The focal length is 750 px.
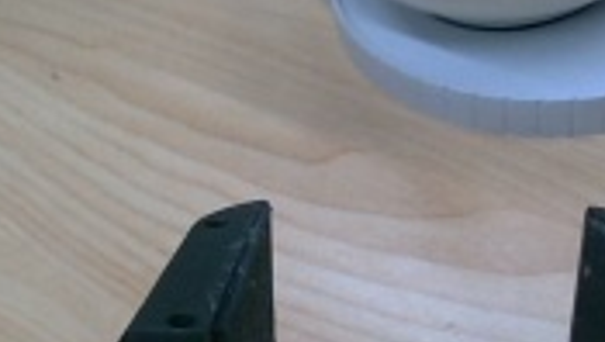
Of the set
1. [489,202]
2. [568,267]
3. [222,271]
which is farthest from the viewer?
[489,202]

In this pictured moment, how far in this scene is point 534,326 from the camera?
7.45 inches

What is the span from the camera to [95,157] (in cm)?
27.5

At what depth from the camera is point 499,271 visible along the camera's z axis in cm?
20.3

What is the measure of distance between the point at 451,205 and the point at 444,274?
25 millimetres

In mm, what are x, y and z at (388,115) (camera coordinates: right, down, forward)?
(30, -18, 255)

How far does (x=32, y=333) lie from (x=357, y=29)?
14.6cm

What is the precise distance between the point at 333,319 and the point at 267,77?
110 mm

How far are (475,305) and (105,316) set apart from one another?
10.9cm

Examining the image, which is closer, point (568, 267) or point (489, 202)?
point (568, 267)

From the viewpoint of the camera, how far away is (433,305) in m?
0.20

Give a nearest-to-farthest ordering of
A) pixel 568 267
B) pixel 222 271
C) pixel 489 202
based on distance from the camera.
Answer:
pixel 222 271 → pixel 568 267 → pixel 489 202

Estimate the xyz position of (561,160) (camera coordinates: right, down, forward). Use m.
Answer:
(0.079, -0.003, 0.225)

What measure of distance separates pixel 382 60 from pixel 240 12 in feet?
0.28

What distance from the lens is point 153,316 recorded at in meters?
0.08

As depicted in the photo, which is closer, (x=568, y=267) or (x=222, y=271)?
(x=222, y=271)

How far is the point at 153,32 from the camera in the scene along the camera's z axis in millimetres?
320

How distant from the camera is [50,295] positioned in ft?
0.78

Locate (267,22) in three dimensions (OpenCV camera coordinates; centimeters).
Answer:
(-1.3, -5.8, 30.7)

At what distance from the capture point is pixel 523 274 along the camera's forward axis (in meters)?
0.20

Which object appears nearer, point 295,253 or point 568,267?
point 568,267

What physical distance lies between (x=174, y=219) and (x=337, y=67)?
0.271 ft

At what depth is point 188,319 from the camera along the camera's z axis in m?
0.08
